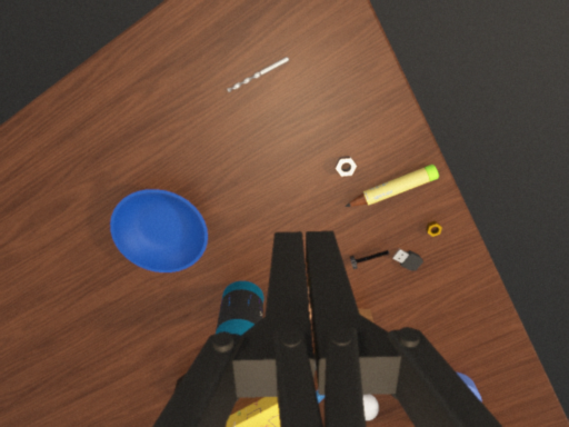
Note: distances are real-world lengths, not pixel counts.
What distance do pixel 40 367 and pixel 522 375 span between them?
23.48 inches

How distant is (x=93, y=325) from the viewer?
48.5cm

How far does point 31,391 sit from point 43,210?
272 millimetres

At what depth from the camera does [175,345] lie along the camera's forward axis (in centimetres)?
50.1

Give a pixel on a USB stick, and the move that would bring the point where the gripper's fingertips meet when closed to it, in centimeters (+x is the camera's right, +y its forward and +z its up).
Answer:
[408,259], offset (12.2, 29.6, -3.7)

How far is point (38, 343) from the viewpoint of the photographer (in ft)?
1.63

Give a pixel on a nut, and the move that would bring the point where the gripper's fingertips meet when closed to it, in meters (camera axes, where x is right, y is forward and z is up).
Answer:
(349, 169), offset (0.054, 0.251, 0.052)

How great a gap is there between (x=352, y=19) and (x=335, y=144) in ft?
0.34

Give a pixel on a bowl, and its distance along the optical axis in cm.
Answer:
[159, 230], 42.3 cm

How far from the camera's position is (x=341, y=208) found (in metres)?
0.42

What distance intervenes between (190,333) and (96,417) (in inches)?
8.03

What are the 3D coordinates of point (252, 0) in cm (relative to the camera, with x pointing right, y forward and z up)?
(-2.5, 33.1, 16.7)

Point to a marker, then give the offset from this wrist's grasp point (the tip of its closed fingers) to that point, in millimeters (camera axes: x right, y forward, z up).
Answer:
(396, 186), offset (97, 251, 36)

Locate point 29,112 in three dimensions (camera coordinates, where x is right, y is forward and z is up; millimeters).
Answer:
(-224, 371, 88)

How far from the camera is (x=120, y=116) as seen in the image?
0.37 meters

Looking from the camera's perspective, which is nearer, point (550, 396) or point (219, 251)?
point (219, 251)

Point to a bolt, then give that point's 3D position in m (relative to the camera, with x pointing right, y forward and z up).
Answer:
(367, 258), at (0.085, 0.434, -0.046)

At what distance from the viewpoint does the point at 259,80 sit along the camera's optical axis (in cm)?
35.9

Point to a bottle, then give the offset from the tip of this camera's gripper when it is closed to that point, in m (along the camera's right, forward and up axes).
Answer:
(240,307), offset (-0.050, 0.278, -0.082)

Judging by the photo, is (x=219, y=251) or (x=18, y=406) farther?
(x=18, y=406)

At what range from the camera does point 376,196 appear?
0.40 m

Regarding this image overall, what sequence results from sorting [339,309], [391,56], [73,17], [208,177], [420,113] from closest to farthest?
[339,309], [391,56], [420,113], [208,177], [73,17]

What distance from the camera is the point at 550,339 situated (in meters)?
1.71
